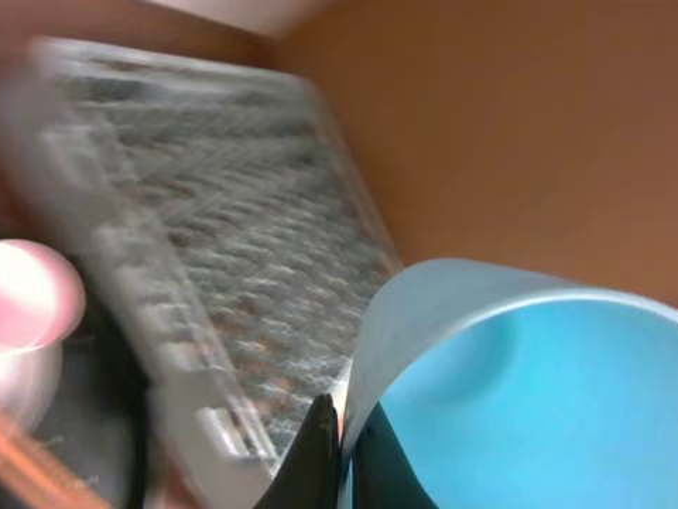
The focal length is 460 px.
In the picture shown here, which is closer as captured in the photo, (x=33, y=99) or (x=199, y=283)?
(x=33, y=99)

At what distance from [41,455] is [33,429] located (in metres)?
0.02

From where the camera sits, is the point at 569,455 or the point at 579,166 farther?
the point at 579,166

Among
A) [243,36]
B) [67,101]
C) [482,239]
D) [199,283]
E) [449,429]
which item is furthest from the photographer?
[243,36]

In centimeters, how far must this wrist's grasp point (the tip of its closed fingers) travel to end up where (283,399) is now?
51.7

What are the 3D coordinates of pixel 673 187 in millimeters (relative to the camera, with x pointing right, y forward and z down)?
(514, 687, -103)

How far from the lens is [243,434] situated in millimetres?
429

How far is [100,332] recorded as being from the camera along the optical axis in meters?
0.43

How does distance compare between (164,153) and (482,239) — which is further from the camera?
(482,239)

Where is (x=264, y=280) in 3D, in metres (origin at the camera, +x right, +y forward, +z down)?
(-0.102, 0.636, 0.036)

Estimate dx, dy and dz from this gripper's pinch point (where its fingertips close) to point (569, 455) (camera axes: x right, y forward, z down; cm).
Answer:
(6.0, 2.5, 2.0)

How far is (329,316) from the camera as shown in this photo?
2.341 ft

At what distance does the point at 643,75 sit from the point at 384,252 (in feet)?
1.63

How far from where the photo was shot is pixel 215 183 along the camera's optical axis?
618 mm

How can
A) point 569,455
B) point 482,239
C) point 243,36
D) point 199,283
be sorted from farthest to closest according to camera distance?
point 243,36
point 482,239
point 199,283
point 569,455

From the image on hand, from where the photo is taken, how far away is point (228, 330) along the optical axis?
552 mm

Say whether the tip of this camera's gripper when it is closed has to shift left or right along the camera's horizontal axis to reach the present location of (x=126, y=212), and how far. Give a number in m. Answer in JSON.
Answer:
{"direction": "left", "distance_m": 0.188}

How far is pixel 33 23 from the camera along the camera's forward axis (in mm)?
509

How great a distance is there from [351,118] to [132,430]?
67.9 centimetres

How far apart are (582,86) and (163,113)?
2.095 feet

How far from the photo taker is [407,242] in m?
0.87

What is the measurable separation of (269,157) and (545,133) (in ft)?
1.51

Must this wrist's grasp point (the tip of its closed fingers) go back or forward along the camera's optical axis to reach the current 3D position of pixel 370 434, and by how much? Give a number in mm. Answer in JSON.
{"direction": "back", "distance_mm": 22}

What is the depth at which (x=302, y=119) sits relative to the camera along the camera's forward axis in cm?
80.8

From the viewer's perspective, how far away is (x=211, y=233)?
0.59m

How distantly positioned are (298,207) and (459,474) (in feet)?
2.12

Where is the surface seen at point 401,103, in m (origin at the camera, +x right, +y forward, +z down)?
(0.118, 0.858, -0.282)
